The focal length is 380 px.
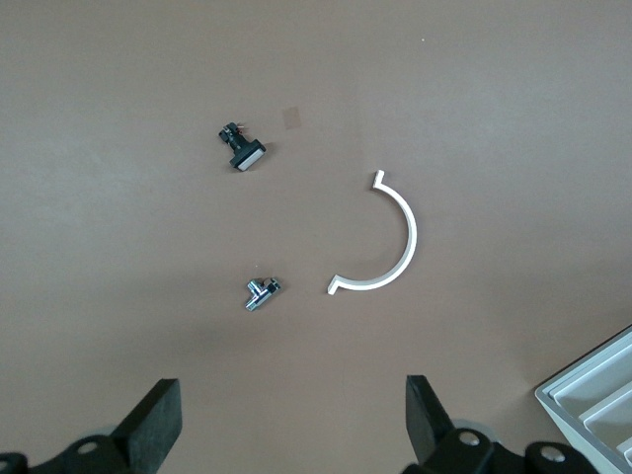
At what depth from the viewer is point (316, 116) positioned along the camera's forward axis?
55.5 centimetres

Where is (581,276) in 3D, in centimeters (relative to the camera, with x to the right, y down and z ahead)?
(40.0, 5.4, 57.9)

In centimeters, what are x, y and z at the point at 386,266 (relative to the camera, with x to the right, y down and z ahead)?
(10.2, 3.8, 58.2)

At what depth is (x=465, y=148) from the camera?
1.830 ft

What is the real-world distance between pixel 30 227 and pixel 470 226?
0.671m

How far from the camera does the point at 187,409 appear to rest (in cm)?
61.7

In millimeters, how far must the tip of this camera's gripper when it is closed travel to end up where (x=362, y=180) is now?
436

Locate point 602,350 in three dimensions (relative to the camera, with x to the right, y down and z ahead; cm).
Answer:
(43.4, 16.6, 58.0)

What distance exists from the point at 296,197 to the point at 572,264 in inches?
16.93

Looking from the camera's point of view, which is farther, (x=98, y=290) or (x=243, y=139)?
(x=98, y=290)

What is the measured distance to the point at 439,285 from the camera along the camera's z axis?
0.585m

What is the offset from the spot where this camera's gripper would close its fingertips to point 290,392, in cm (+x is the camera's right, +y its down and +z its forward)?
(-3.5, 18.0, 44.7)

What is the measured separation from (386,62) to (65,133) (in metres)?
0.482

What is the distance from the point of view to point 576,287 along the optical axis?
581 millimetres

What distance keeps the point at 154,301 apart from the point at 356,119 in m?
0.414

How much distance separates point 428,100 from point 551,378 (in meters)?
0.474

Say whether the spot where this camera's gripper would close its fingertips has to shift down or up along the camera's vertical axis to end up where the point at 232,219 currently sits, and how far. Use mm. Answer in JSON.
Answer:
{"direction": "up", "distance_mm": 95}

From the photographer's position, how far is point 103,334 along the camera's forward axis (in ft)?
1.979

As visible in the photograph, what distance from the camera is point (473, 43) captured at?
1.769ft

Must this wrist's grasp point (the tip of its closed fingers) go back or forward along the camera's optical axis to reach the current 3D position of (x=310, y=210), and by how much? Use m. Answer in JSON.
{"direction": "forward", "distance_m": 0.408}

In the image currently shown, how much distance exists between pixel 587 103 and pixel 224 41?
52.8 cm

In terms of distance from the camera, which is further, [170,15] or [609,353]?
[609,353]

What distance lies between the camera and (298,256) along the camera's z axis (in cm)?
58.1

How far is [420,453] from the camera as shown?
0.129m

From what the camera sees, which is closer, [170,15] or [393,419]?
[170,15]
